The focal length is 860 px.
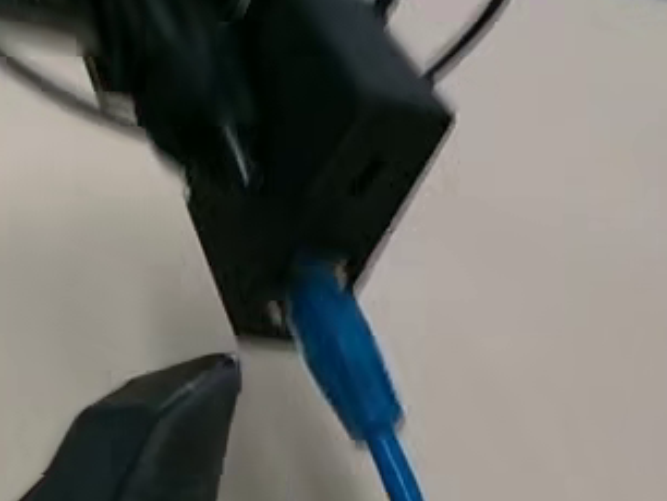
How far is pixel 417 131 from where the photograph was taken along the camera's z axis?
0.18 meters

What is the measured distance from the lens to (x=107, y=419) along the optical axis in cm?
8.1

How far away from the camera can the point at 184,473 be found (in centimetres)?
8.0

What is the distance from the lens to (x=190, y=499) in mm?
82

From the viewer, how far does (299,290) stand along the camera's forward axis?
0.583 ft

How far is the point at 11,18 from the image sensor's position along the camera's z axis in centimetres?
20.4

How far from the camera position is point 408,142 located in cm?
18.1
